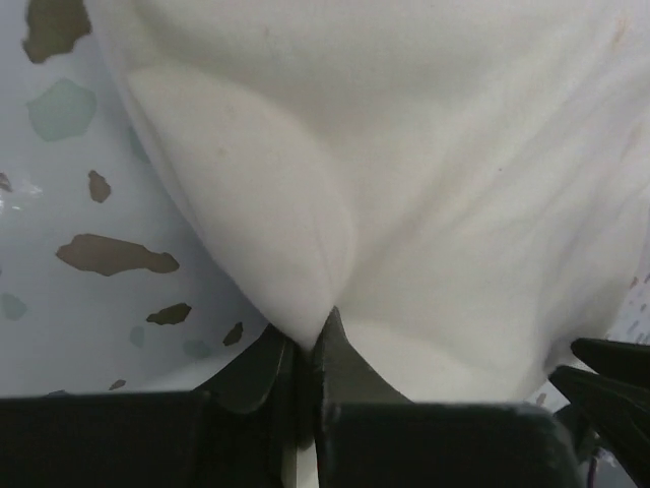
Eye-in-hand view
**Question:** Using depth, how far is pixel <263, 344> from pixel <452, 72>? Spell it out.
**Answer:** One hundred five millimetres

**Question:** If I'm looking through this camera, how far away is pixel <173, 253>? Spell it out.
**Answer:** One hundred twenty-one millimetres

**Question:** hey which is further back, pixel <464, 317> or pixel <378, 127>
**Answer:** Pixel <464, 317>

**Question:** Quick one: pixel <452, 72> or pixel <14, 358>, which is farther out from the camera?
**Answer:** Pixel <452, 72>

